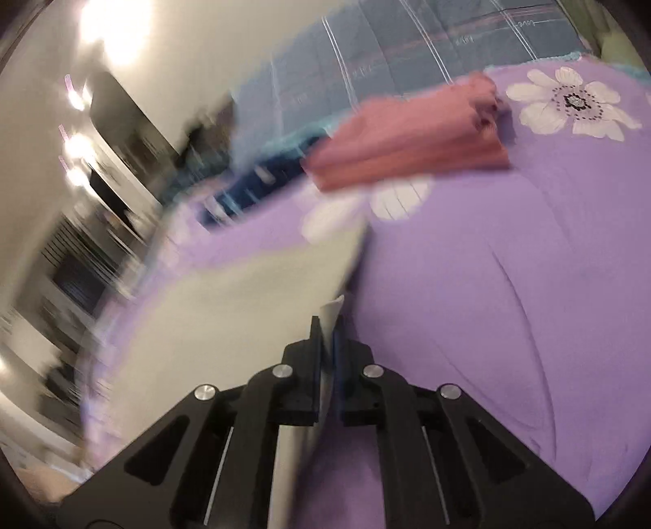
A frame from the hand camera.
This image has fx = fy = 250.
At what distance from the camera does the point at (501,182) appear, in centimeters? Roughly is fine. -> 14 centimeters
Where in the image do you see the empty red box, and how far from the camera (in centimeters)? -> This photo doesn't show any empty red box.
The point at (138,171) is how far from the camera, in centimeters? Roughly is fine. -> 282 centimeters
